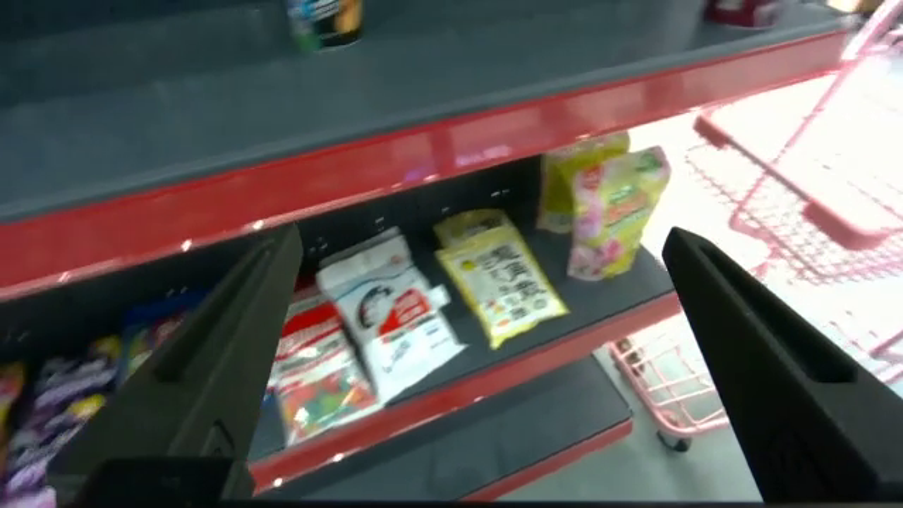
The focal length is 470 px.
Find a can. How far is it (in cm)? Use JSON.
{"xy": [325, 28], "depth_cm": 39.5}
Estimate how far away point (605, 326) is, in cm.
71.9
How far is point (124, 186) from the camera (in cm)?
28.2
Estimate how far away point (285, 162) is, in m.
0.30
